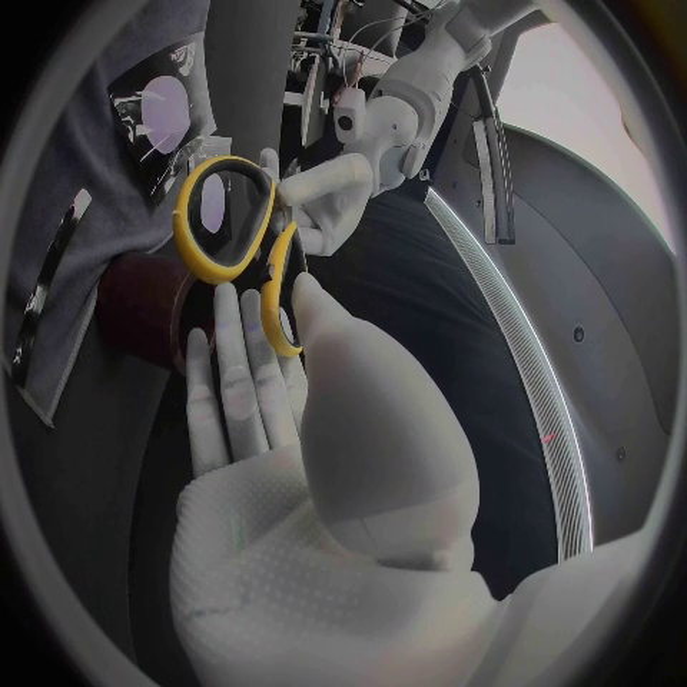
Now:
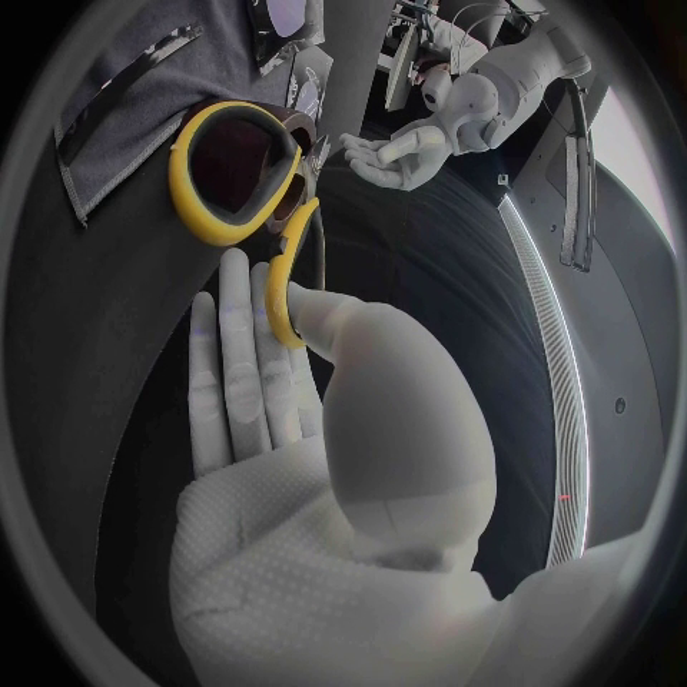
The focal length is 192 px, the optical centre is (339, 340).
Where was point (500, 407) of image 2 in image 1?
[466, 389]
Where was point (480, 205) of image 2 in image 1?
[407, 206]
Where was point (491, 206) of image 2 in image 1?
[418, 203]
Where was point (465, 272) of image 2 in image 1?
[405, 279]
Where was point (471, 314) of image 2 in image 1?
[418, 316]
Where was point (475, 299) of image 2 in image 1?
[419, 300]
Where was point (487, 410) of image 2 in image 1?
[454, 398]
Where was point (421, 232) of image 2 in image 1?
[356, 257]
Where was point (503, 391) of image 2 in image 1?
[465, 373]
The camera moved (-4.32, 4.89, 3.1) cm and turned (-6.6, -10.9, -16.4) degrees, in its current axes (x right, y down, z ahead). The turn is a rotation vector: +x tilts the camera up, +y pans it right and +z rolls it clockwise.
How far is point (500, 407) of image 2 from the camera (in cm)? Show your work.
In image 1: (466, 389)
Lens distortion: too large to triangulate
Depth ≈ 70.8 cm
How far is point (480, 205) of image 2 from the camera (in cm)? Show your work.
In image 1: (407, 206)
Lens distortion: too large to triangulate
Depth ≈ 141.6 cm
